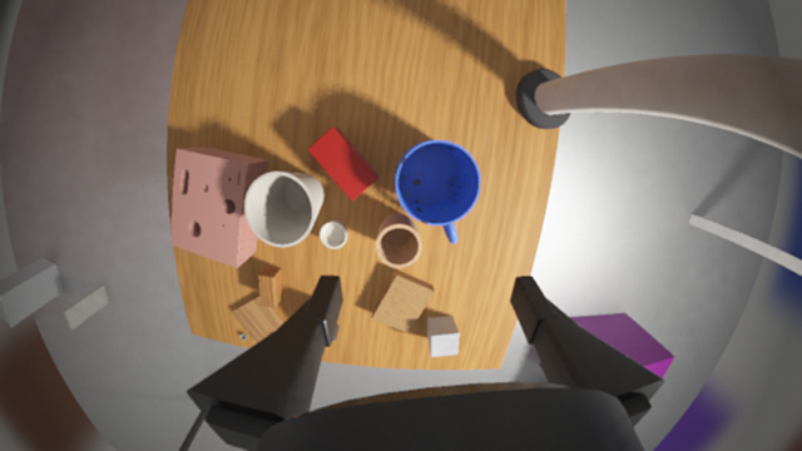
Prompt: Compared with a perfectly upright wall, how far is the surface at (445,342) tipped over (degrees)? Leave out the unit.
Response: 90

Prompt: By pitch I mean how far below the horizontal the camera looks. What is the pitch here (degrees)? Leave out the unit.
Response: 74

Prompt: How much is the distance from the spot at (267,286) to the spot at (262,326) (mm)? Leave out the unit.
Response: 109

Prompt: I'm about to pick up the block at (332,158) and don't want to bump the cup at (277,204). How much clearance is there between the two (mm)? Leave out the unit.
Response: 22

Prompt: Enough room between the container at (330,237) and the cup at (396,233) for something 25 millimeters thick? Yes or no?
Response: yes

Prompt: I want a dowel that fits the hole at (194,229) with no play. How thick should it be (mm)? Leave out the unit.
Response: 24

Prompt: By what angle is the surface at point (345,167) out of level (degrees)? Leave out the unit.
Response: 0

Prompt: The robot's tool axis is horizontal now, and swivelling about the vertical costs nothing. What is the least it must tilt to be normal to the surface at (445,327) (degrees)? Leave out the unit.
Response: 1

